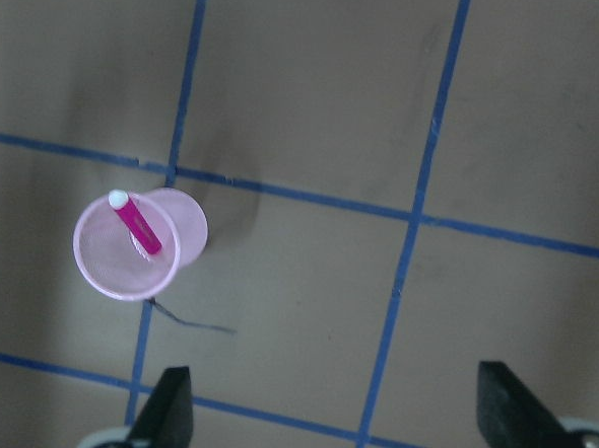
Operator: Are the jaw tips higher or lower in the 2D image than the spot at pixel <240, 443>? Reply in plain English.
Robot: In the 2D image, the jaw tips appear higher than the spot at pixel <240, 443>.
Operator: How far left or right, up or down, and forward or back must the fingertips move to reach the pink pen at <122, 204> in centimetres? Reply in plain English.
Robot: Should be 14.6 centimetres to the left, 3.6 centimetres up and 20.5 centimetres forward.
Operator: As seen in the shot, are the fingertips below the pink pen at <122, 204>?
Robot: Yes.
